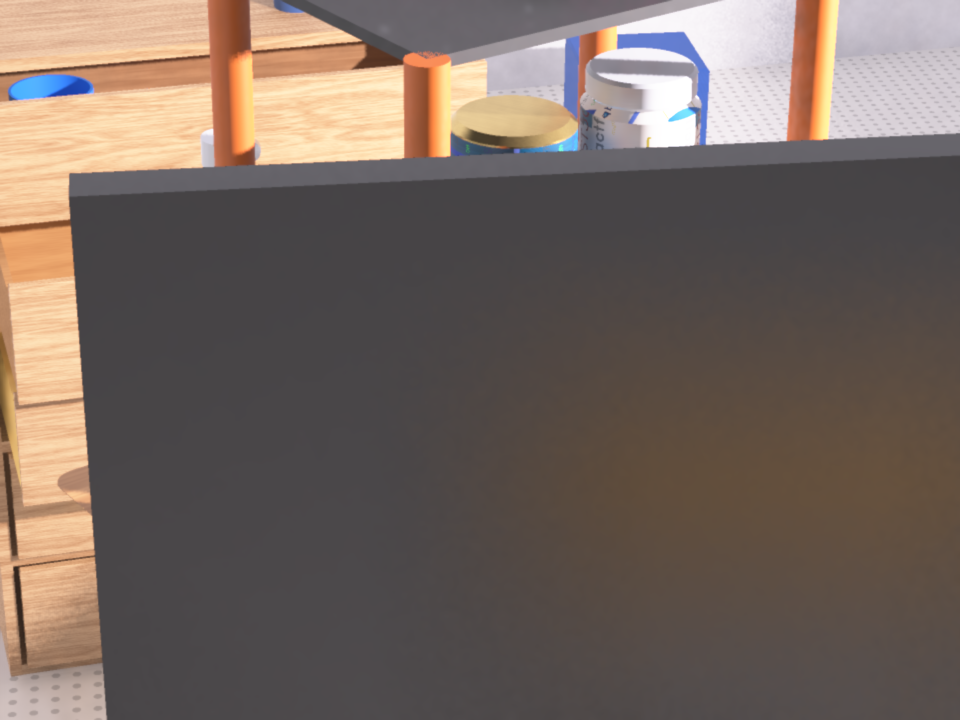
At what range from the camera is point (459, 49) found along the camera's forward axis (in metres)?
1.107

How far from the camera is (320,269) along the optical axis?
82.4 centimetres

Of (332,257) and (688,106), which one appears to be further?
(688,106)

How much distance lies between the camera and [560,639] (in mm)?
905

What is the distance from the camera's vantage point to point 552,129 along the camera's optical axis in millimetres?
1226

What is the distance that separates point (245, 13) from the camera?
1224mm

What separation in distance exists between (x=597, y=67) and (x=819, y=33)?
114mm

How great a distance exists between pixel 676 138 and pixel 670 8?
0.094m

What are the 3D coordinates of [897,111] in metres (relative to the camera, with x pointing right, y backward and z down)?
(0.779, -4.577, -0.464)

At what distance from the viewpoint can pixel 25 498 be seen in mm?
2624

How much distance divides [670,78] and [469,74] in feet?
4.571

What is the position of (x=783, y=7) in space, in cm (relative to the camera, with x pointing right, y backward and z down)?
(58.8, -475.2, -68.3)

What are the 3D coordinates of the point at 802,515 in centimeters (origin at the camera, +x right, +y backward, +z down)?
(11.8, -89.6, 5.7)

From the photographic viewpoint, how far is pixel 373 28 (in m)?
1.131

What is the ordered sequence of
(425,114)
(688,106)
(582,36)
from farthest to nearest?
(582,36) > (688,106) > (425,114)

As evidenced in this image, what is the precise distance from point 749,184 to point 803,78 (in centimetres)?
42.2

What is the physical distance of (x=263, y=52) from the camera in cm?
282.0

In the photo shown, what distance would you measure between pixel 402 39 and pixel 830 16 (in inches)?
9.36

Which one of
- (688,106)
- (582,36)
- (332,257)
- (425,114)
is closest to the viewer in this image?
(332,257)

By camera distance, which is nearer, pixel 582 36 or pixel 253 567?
pixel 253 567

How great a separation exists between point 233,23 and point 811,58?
290mm

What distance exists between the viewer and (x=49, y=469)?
2.617 meters

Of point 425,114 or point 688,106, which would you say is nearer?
point 425,114
